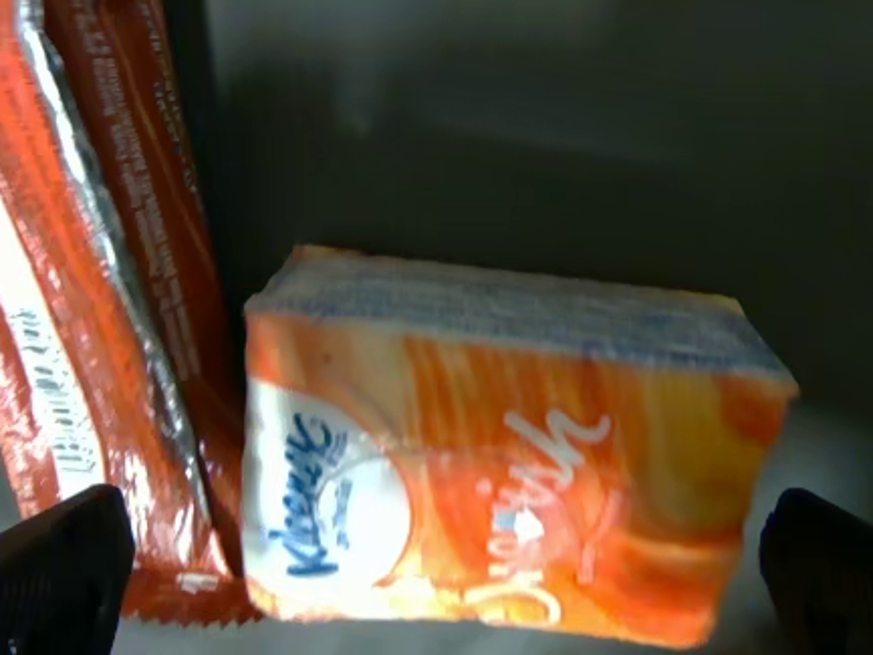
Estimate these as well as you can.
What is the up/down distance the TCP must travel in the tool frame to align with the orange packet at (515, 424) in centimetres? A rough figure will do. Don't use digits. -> Up two centimetres.
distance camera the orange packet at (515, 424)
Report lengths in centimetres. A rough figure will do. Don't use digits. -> Eight centimetres.
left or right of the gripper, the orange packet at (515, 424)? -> Right.
